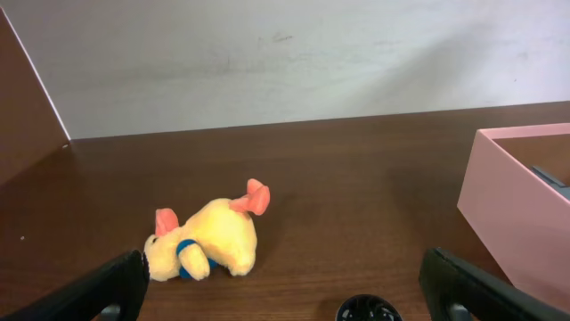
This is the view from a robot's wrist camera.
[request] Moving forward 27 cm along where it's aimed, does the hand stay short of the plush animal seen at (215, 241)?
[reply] No
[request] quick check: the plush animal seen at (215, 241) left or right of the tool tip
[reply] left
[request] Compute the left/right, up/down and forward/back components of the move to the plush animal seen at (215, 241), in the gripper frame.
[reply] Left by 6.9 cm; down by 12.3 cm; forward by 14.9 cm
